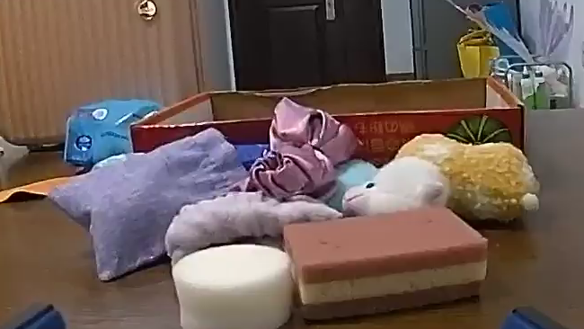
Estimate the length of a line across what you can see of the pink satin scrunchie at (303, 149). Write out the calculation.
Physical span: about 5.2 cm
Edges: (268, 142), (337, 171)
Span in the image = sqrt((337 - 268)^2 + (171 - 142)^2) = 75 px
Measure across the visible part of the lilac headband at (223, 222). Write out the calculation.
Physical span: about 9.7 cm
Edges: (166, 234), (324, 202)
Span in the image = sqrt((324 - 166)^2 + (234 - 202)^2) = 161 px
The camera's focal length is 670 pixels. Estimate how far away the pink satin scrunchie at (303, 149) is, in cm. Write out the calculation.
Distance from the camera = focal length * physical span / span in the image = 670 * 5.2 / 75 = 46.5 cm
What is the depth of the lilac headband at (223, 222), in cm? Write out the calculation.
Distance from the camera = focal length * physical span / span in the image = 670 * 9.7 / 161 = 40.4 cm
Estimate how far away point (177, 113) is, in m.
0.665
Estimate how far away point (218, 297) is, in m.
0.315
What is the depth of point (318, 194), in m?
0.452
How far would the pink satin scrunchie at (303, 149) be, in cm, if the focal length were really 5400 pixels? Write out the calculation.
Distance from the camera = focal length * physical span / span in the image = 5400 * 5.2 / 75 = 374.4 cm
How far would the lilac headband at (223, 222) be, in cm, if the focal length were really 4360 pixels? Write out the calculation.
Distance from the camera = focal length * physical span / span in the image = 4360 * 9.7 / 161 = 262.7 cm
